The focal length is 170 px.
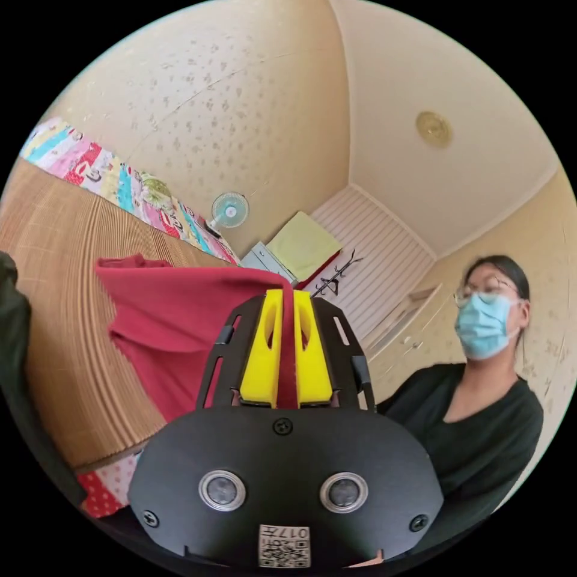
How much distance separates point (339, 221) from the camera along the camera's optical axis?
292.1cm

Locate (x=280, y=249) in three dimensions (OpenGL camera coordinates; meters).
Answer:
(-0.171, 0.741, -2.739)

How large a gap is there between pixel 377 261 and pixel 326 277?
988mm

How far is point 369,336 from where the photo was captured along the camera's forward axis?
8.794ft

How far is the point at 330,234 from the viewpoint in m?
2.66

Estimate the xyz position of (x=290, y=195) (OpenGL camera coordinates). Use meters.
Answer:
(-0.011, 1.508, -2.315)

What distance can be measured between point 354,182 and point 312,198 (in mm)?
1087

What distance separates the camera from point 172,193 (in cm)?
119.6

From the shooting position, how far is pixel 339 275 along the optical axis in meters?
2.82

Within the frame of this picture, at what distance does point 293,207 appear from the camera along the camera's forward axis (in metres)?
2.61

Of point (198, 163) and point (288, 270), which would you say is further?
point (288, 270)

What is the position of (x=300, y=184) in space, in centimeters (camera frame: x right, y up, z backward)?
(15.4, 167.6, -227.4)

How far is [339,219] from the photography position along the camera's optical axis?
2927 millimetres

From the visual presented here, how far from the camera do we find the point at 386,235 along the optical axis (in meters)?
2.75

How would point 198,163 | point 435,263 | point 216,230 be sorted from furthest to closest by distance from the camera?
1. point 435,263
2. point 216,230
3. point 198,163

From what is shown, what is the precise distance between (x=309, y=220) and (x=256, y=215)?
956 mm

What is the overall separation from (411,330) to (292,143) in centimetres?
262.0

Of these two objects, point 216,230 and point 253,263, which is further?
point 253,263

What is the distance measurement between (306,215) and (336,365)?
9.897 ft

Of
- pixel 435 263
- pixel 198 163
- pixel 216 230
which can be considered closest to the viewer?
pixel 198 163

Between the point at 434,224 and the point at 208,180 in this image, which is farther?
the point at 434,224

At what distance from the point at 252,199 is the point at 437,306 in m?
2.53

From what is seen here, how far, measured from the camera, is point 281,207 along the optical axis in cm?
243.2
